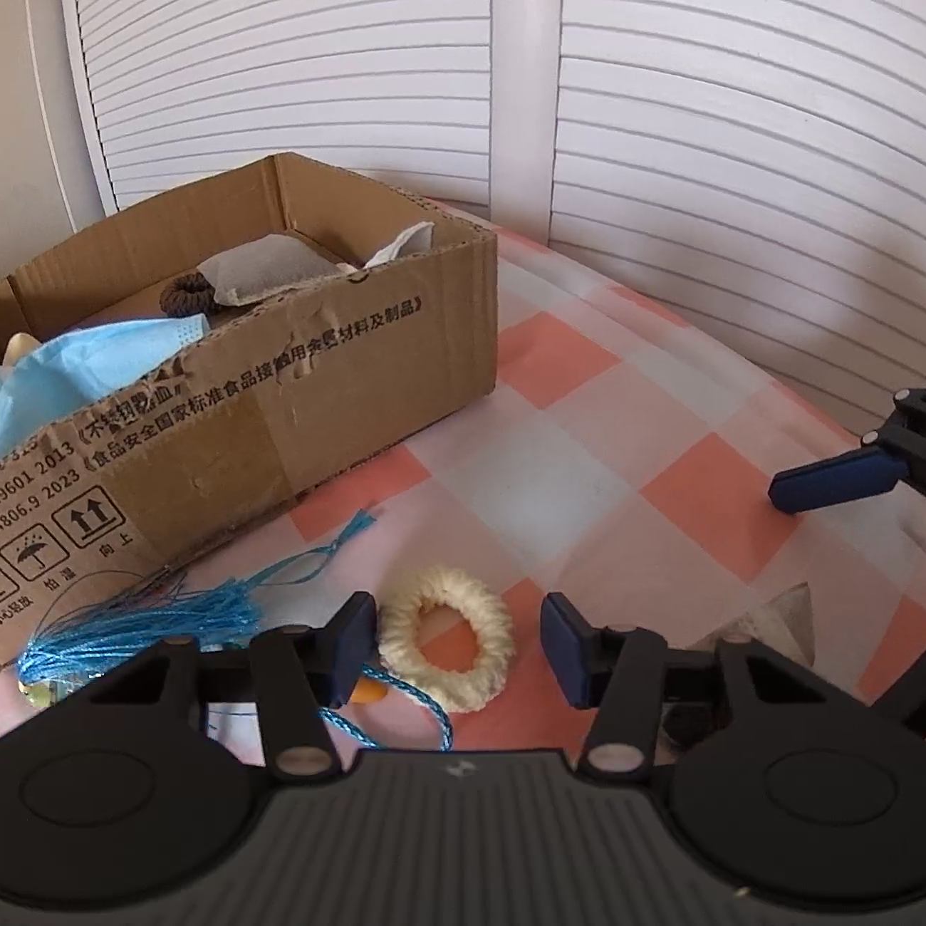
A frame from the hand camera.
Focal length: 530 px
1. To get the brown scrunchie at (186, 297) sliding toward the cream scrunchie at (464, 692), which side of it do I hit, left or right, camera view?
Left
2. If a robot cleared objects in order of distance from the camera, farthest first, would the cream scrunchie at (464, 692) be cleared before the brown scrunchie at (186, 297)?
No
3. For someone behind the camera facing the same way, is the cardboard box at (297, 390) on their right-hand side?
No
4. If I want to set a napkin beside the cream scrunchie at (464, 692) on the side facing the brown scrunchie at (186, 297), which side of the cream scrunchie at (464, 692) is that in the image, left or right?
Left
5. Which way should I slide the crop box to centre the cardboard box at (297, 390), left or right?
Left
